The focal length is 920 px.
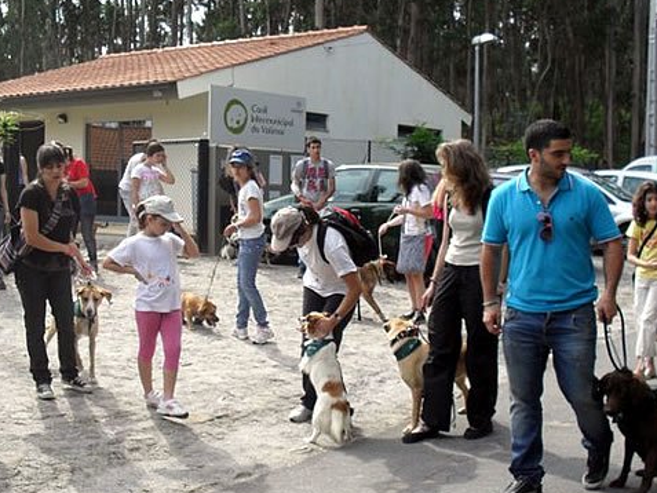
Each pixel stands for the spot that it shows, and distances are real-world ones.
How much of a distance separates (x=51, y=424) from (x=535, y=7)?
41215 mm

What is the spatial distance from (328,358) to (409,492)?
3.73 ft

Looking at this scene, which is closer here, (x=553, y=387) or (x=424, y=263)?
(x=553, y=387)

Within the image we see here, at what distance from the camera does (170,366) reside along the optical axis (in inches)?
245

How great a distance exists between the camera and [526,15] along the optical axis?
4618cm

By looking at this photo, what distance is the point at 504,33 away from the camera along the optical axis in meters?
46.0

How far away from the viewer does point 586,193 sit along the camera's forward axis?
4.49 meters

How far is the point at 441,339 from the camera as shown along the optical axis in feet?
19.0

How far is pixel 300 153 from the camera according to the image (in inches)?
732

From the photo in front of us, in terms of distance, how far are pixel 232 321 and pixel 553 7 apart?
3566 cm

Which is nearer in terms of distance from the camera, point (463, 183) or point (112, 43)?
point (463, 183)

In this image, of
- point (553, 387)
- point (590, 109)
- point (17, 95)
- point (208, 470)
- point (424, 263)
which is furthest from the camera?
point (590, 109)

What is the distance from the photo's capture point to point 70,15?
59.4 m

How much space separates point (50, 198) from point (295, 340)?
3.49 meters

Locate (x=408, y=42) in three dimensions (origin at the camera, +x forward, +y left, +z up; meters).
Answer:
(42.99, -3.72, 9.53)

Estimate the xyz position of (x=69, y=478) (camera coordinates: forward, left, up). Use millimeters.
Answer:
(5096, 1433, -1285)

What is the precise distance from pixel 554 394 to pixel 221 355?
10.0 feet

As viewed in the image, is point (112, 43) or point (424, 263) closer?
point (424, 263)

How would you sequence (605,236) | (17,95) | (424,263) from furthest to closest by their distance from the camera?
(17,95), (424,263), (605,236)

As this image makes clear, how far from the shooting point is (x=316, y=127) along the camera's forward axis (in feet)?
77.2

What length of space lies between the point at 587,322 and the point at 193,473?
236 centimetres

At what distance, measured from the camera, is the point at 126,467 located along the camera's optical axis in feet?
17.4

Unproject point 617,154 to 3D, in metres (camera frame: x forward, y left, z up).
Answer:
(45.86, -14.39, 4.55)
